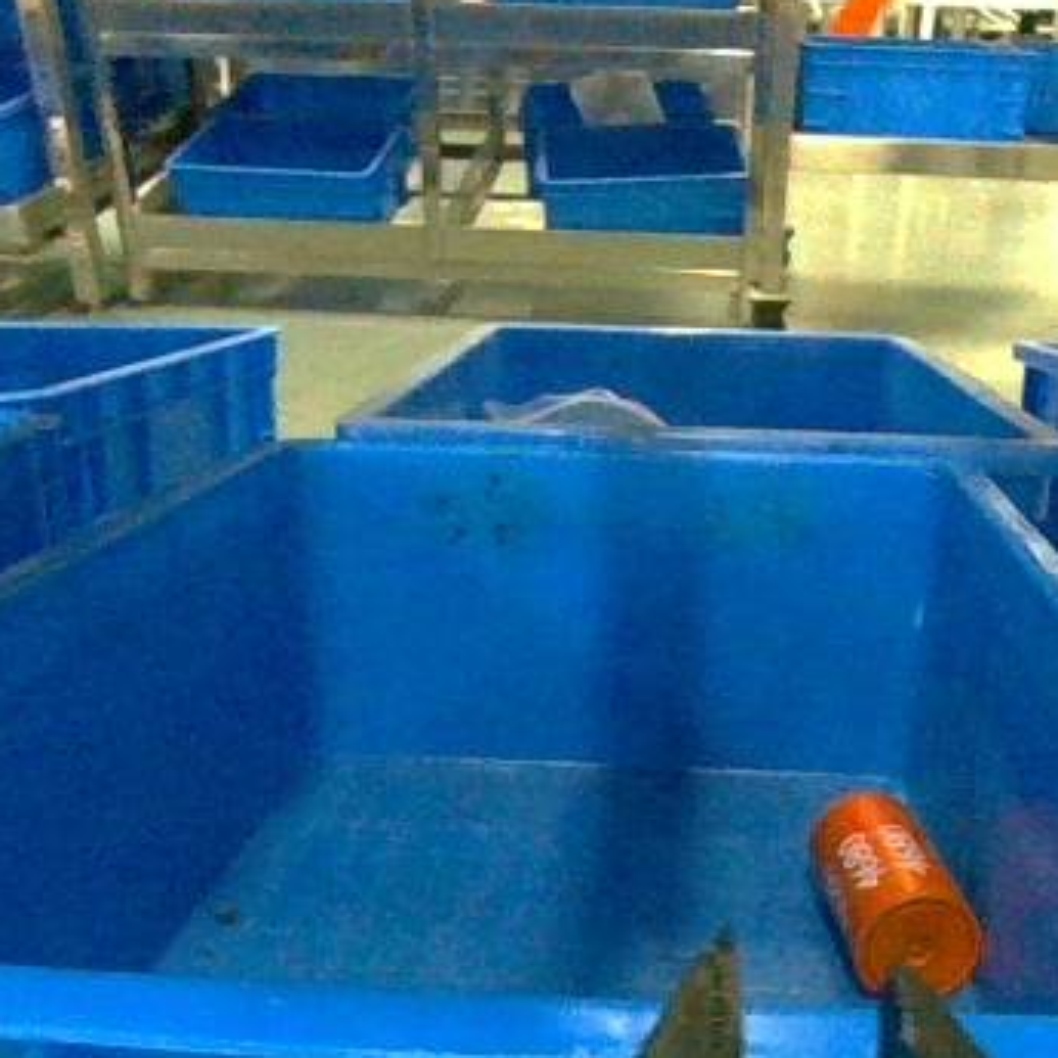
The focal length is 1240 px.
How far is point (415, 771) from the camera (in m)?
0.593
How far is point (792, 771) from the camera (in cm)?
60.1
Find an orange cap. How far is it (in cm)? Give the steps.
Location: (893, 890)
Edges: (832, 920), (948, 873)
Size in the image = √((948 - 832)² + (920 - 873)²) = 125 px
True size ≈ 4.6 cm
Depth = focal length × true size / size in the image = 1240 × 4.6 / 125 = 45.6 cm
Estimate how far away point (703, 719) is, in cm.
59.6
